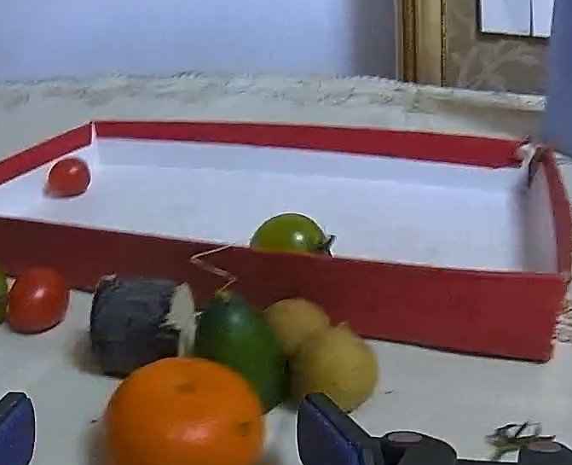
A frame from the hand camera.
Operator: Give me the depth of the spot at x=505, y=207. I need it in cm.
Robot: 36
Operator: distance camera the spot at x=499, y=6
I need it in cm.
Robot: 94
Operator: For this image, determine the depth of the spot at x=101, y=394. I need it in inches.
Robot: 8
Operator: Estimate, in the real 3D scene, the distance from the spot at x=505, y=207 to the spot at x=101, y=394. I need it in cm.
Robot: 26
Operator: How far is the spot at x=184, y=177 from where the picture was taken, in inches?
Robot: 17
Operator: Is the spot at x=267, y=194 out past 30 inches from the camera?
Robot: no
